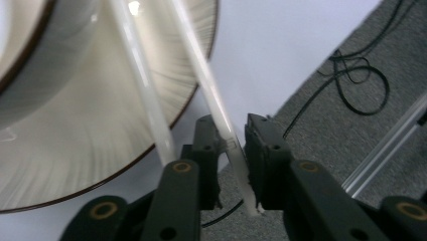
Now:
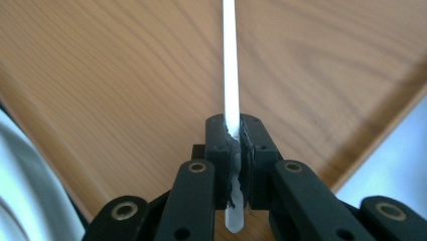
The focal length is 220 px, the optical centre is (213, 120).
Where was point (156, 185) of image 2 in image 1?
out of view
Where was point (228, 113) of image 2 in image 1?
moved
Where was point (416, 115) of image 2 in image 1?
out of view
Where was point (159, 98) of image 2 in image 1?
out of view
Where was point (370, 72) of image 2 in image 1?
out of view
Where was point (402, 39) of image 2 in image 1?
out of view
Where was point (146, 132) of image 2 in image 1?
out of view
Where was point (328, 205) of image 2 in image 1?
on the gripper
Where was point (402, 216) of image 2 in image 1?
on the gripper
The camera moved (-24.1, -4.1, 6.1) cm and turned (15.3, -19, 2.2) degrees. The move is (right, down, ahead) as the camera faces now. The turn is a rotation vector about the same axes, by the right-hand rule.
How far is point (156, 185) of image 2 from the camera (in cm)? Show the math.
In image 1: out of view, so can't triangulate
Estimated depth ≈ 12.2 cm
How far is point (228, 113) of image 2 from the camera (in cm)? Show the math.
In image 1: it moved, so can't triangulate
Estimated depth ≈ 9.6 cm
